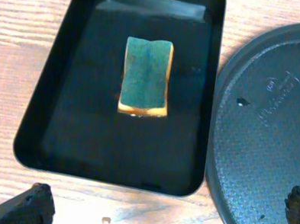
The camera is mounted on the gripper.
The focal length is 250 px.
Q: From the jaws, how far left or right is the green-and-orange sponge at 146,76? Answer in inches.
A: Probably 1.1 inches to the left.
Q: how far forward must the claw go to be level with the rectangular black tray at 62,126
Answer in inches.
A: 7.0 inches from the fingertips.
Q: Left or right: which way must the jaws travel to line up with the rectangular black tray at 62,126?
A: Left, judging by the image.
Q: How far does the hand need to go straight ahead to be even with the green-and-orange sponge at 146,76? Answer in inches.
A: That'd be 8.0 inches.
